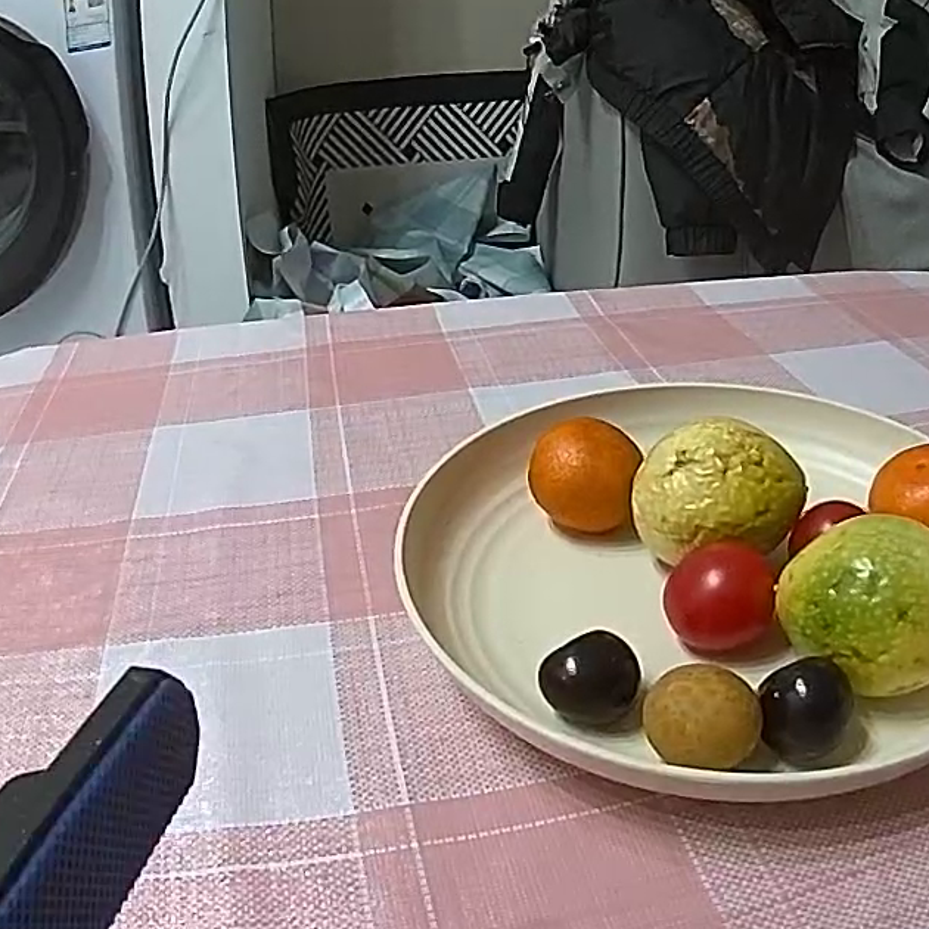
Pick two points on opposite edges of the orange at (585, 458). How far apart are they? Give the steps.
Real size: about 3.9 cm
Opposite edges: (571, 531), (594, 417)
Size in the image = sqrt((594 - 571)^2 + (531 - 417)^2) = 116 px
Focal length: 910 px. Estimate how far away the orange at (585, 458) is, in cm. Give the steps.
Distance from the camera = focal length * real size / size in the image = 910 * 3.9 / 116 = 30.6 cm
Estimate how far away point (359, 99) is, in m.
1.776
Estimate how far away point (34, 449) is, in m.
0.367
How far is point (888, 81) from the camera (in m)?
1.239
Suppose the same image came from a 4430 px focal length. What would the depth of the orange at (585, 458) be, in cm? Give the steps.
Distance from the camera = focal length * real size / size in the image = 4430 * 3.9 / 116 = 148.9 cm
